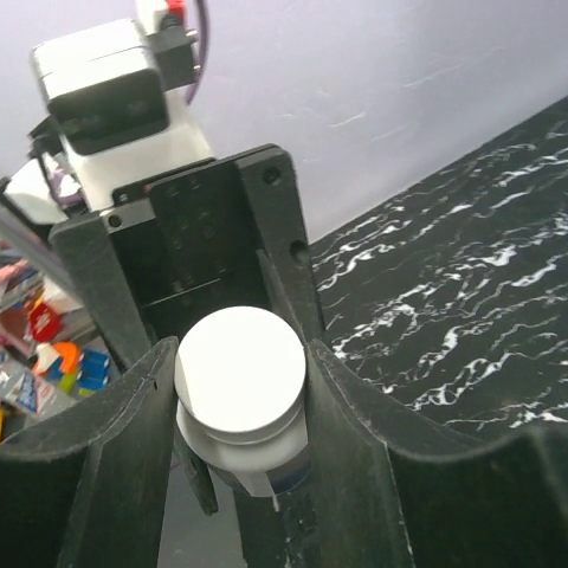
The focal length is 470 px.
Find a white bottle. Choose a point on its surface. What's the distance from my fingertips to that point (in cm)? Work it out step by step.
Where the fingertips would meet: at (242, 350), depth ~ 14.9 cm
White bottle: at (241, 360), depth ~ 13.5 cm
Ahead = object depth - fingertip depth = 13.5 - 14.9 = -1.4 cm
Right of the fingertips ~ 0.0 cm
Down from the fingertips ~ 0.1 cm
Total distance = sqrt(ahead**2 + right**2 + down**2) = sqrt((-1.4)**2 + 0.0**2 + 0.1**2) = 1.4 cm
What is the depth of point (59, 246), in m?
0.177
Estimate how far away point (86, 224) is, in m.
0.178
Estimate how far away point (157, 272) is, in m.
0.214
